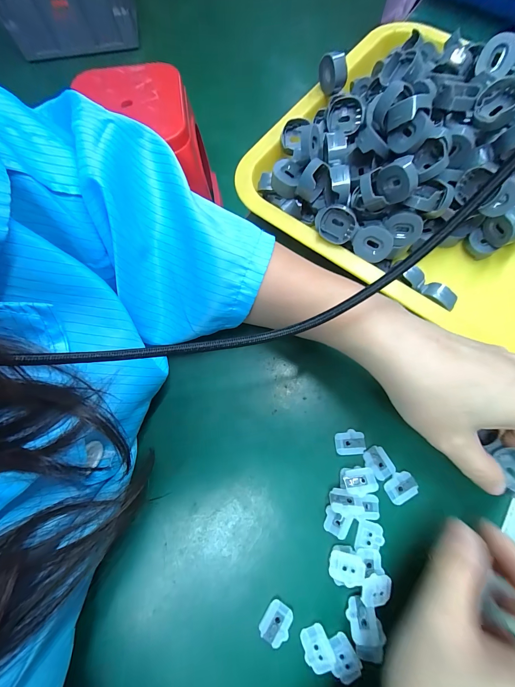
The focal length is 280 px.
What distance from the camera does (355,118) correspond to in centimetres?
22.5

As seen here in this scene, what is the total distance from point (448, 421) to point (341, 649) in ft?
0.518

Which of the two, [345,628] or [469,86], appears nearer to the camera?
[345,628]

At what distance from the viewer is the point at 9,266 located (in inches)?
4.98

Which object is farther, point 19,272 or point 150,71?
point 150,71

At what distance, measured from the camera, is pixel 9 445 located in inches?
5.18

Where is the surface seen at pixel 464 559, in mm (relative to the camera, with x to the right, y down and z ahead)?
(112, 116, 150)

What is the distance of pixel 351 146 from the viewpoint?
22.5 cm

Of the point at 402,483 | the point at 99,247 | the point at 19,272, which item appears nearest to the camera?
the point at 19,272

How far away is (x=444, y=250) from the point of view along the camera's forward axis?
0.254 metres

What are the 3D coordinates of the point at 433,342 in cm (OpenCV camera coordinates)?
(9.8, -0.1, 15.3)

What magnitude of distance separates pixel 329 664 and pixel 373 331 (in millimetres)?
203

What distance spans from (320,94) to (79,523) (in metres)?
0.399

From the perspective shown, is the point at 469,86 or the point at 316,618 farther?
the point at 469,86

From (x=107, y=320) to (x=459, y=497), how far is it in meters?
0.259

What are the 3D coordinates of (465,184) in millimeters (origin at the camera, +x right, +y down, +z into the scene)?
(158, -121, 210)

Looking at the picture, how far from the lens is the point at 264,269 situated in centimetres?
17.9

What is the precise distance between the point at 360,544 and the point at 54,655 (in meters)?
0.184

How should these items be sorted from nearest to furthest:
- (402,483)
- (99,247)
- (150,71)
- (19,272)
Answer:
(19,272) < (99,247) < (402,483) < (150,71)

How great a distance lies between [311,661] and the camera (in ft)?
0.556

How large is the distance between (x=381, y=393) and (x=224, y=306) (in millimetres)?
141

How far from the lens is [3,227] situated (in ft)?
0.379

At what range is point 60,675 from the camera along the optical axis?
153 millimetres
